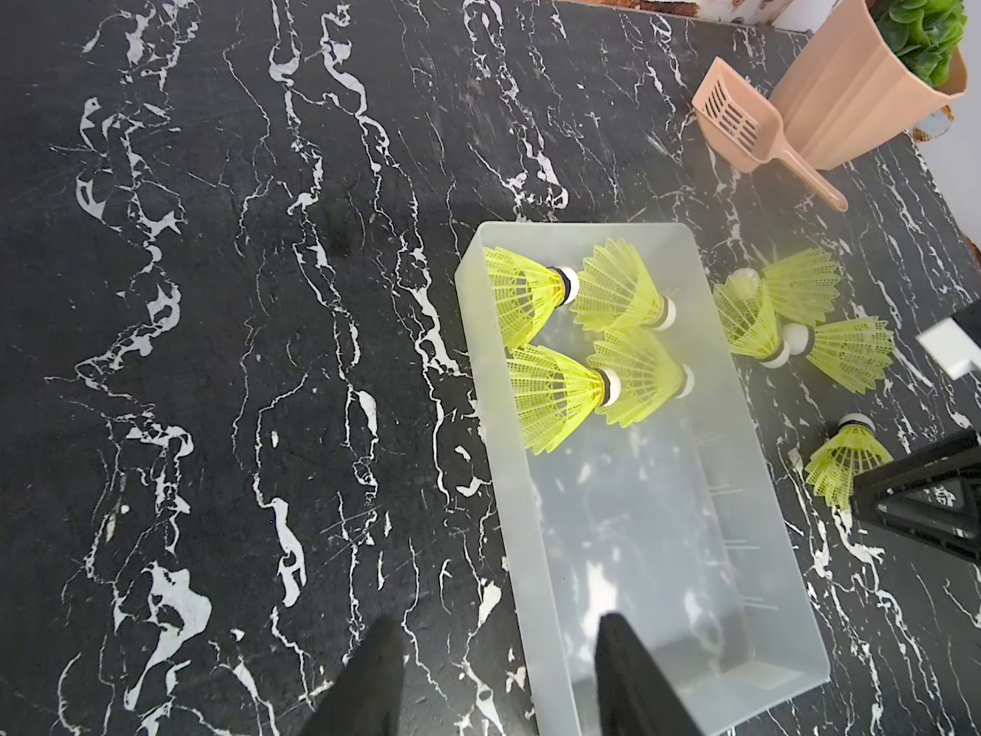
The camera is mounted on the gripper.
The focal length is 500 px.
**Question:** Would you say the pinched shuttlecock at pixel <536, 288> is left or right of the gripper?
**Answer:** right

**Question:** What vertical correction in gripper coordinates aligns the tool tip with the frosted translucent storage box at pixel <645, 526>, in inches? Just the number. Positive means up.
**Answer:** -6.4

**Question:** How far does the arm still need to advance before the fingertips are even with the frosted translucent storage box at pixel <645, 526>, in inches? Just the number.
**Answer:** 7.7

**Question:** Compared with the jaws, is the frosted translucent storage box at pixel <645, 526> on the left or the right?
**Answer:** right

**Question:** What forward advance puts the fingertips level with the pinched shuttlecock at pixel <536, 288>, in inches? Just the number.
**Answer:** 8.8

